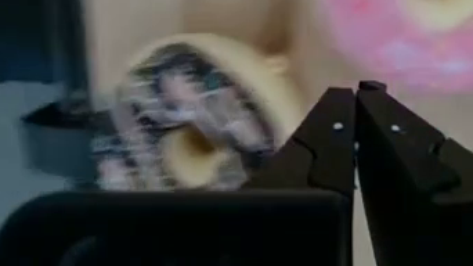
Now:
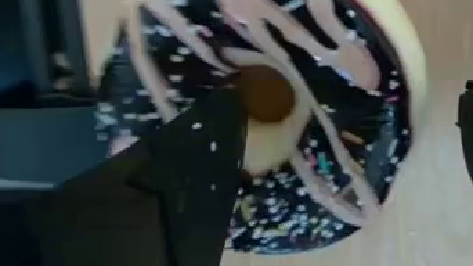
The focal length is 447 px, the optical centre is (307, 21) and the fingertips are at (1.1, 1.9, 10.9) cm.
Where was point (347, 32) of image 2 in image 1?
[241, 112]
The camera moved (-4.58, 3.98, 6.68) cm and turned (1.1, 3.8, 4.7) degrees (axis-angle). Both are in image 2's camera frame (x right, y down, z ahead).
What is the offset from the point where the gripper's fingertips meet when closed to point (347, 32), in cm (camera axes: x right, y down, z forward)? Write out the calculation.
In image 1: (241, 112)
Lens distortion: small
Corrected for the turn = (241, 112) rotated by (-1.1, -3.8, -4.7) degrees = (218, 128)
Shift in x = 218 - 347 = -129 px
Pixels from centre = 218 - 307 = -89 px
Depth = (focal length * move right - pixels from centre * move ahead) / shift = (447 * (-4.58) - (-89) * 6.68) / (-129) = (-2047.26 - (-594.52)) / (-129) = -1452.74 / (-129) = 11.3 cm
Right of the camera = (x - centre x) * depth / focal length = (347 - 307) * 11.3 / 447 = 1.0 cm
Down from the camera = (y - centre y) * depth / focal length = (32 - 21) * 11.3 / 447 = 0.3 cm
Offset = (right, down, depth) - fingertips = (1.0, 0.3, 11.3) - (1.1, 1.9, 10.9) = (-0.1, -1.6, 0.4) cm
Between the fingers? maybe
